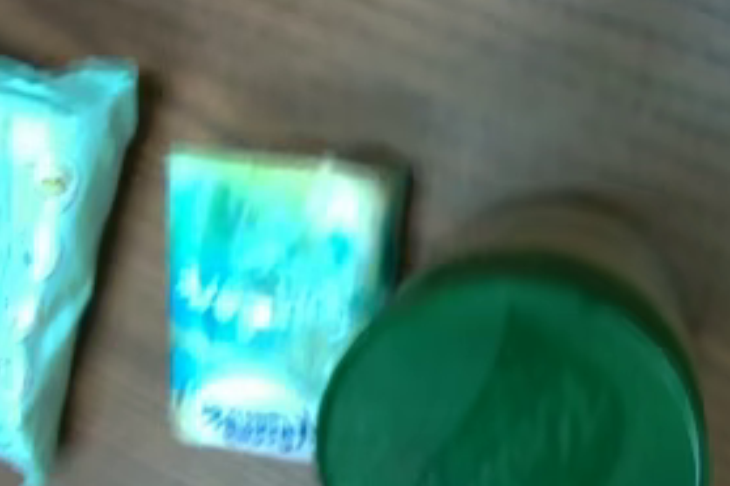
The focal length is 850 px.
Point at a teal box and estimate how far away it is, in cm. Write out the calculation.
Pixel: (281, 220)
Edges: (266, 455), (288, 156)
Size in pixels = √((288 − 266)² + (455 − 156)²) = 300 px
True size ≈ 7.3 cm
Depth = focal length × true size ÷ size in pixels = 850 × 7.3 ÷ 300 = 20.7 cm
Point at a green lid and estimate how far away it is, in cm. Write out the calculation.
Pixel: (514, 469)
Edges: (317, 445), (705, 445)
Size in pixels = 705 − 317 = 388 px
True size ≈ 6.3 cm
Depth = focal length × true size ÷ size in pixels = 850 × 6.3 ÷ 388 = 13.8 cm
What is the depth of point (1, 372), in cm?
21.8
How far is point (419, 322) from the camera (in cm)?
13.5
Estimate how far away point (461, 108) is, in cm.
20.7
